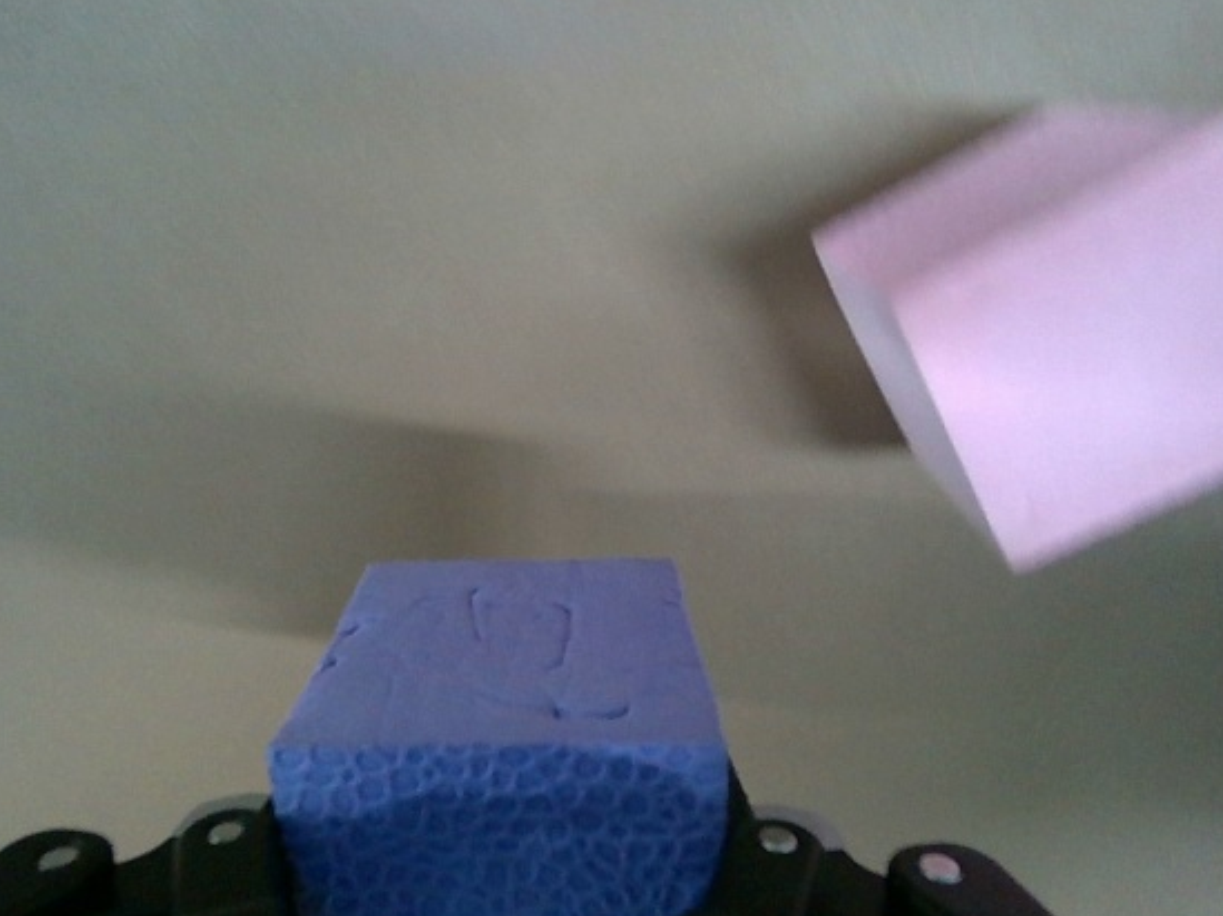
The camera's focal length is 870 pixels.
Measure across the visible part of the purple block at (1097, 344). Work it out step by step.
True size: about 8.6 cm
Edge pixels: (1003, 132), (1169, 507)
Size in the image = sqrt((1169 - 1003)^2 + (507 - 132)^2) = 410 px
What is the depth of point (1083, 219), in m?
0.14
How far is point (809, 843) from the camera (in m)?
0.11
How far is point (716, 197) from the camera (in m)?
0.20
